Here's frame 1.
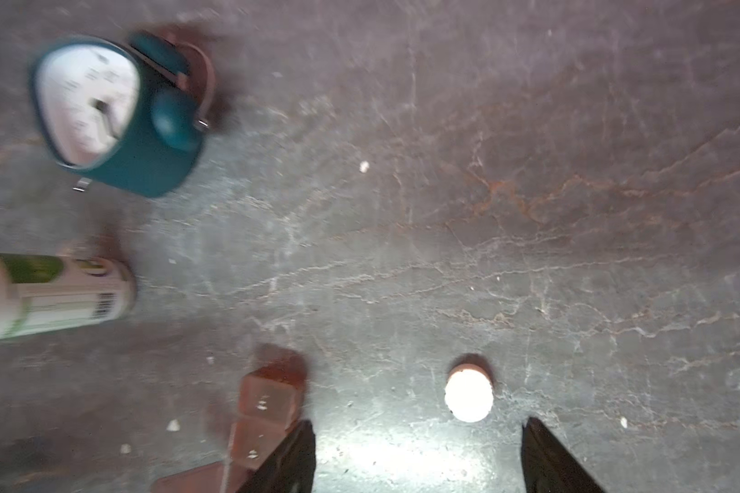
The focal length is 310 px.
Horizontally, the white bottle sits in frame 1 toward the left.
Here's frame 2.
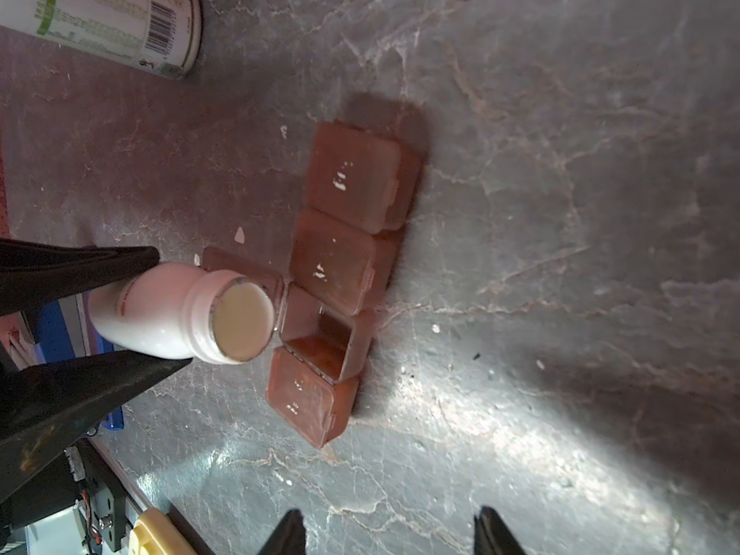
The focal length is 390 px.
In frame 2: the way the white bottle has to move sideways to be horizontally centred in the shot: right.
